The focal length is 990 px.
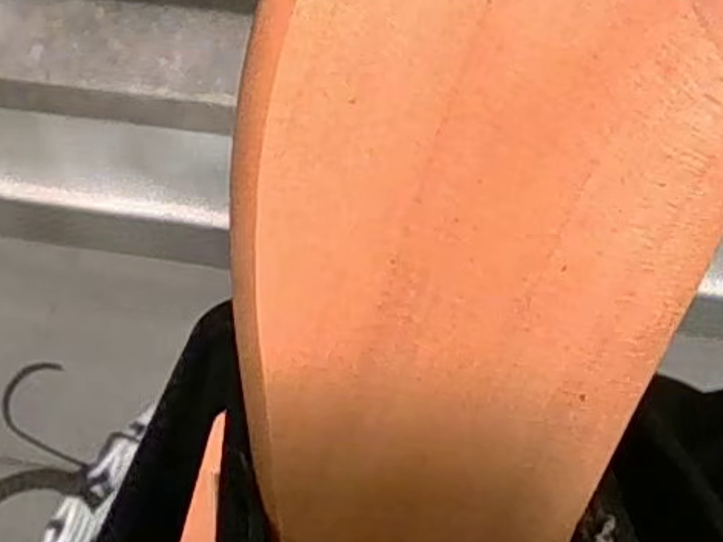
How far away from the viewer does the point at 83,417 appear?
3.035 ft

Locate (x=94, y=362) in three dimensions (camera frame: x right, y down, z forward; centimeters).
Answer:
(-25.9, 8.8, 95.2)

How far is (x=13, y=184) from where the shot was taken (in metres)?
0.957

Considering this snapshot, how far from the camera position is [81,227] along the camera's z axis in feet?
3.219

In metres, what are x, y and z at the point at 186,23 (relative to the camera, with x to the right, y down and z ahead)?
(-0.139, -0.194, 0.801)

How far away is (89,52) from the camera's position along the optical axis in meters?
0.792

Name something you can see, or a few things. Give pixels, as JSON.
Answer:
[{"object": "wooden hanger", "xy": [478, 189]}]

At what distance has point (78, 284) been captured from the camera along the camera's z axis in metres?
0.995

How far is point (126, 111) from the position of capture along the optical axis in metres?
0.791

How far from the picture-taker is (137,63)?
786mm

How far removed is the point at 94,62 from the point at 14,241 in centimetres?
30.7

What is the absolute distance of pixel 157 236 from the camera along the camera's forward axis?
96.9 centimetres
